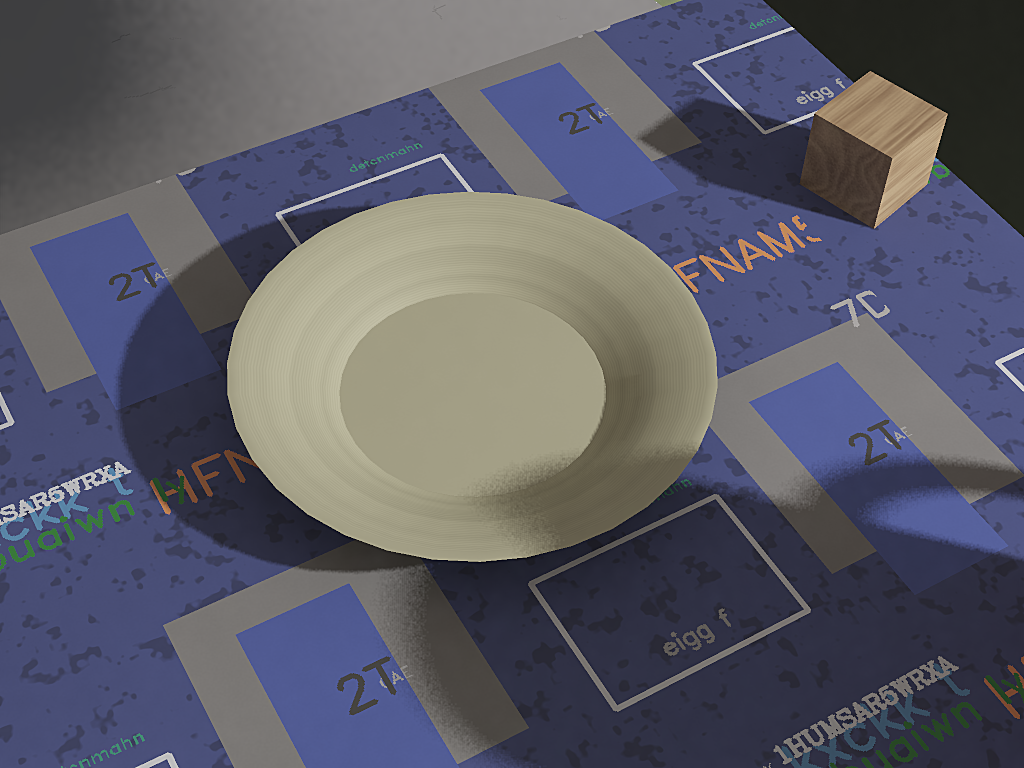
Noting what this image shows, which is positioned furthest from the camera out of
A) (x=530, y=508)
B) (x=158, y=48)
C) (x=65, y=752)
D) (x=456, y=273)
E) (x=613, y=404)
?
(x=158, y=48)

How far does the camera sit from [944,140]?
997 millimetres

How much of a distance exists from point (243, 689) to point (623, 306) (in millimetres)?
163

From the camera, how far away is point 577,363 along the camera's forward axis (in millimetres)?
479

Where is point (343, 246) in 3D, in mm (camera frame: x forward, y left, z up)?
(493, 52, 43)

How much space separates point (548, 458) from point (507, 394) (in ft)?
0.087

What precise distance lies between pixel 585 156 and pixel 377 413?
13.5 centimetres

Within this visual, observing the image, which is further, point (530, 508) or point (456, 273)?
point (456, 273)

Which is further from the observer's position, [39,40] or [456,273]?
[39,40]

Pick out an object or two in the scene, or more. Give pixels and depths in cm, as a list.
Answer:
- cube (872, 148): 50.6 cm

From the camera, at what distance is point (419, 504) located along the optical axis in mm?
438

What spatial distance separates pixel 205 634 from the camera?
0.420m

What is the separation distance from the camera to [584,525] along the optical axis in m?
0.424

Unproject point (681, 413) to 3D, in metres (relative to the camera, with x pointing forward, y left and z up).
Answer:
(0.452, -0.048, -0.008)

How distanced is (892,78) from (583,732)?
70.4cm

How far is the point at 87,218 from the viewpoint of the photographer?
52.2cm

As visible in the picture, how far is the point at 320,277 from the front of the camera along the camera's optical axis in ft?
1.596

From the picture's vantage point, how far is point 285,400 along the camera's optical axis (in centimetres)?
45.7
